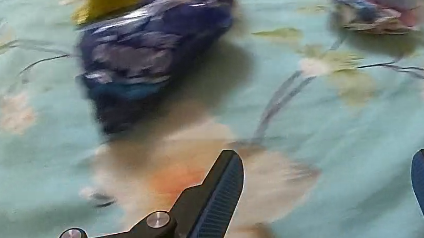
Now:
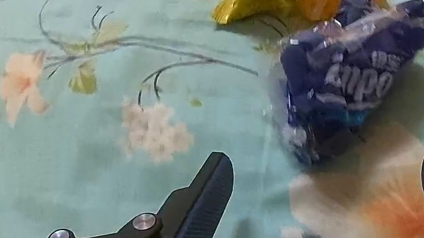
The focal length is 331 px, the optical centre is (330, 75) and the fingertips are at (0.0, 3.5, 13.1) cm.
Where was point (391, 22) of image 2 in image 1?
[176, 5]
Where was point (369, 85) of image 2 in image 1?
[145, 62]
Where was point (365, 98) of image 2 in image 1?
[141, 74]
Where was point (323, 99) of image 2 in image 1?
[96, 74]
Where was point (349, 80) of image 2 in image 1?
[121, 58]
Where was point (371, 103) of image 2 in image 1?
[149, 78]
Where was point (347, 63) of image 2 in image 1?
[120, 43]
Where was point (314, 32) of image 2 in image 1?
[107, 21]
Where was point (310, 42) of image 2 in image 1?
[97, 29]
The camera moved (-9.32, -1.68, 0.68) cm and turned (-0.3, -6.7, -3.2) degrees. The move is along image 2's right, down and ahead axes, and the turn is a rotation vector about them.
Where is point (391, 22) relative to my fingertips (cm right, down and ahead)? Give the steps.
In image 1: (176, 5)
Lens distortion: too large to triangulate
Depth by eye ≈ 16.2 cm
Right of the camera = (x − centre x) × depth ÷ focal length = (391 − 330) × 16.2 ÷ 331 = 3.0 cm
Down from the camera = (y − centre y) × depth ÷ focal length = (22 − 75) × 16.2 ÷ 331 = -2.6 cm
From the fingertips = (right, down, depth) − fingertips = (3.0, -2.6, 16.2) − (0.0, 3.5, 13.1) = (3.0, -6.1, 3.1) cm
Would closing now pinch that exact spot? no
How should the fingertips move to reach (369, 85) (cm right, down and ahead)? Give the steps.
In image 1: (145, 62)
Lens distortion: too large to triangulate
Depth by eye ≈ 14.8 cm
Right of the camera = (x − centre x) × depth ÷ focal length = (369 − 330) × 14.8 ÷ 331 = 1.7 cm
Down from the camera = (y − centre y) × depth ÷ focal length = (85 − 75) × 14.8 ÷ 331 = 0.4 cm
From the fingertips = (right, down, depth) − fingertips = (1.7, 0.4, 14.8) − (0.0, 3.5, 13.1) = (1.7, -3.1, 1.7) cm
Would closing now pinch that exact spot? no
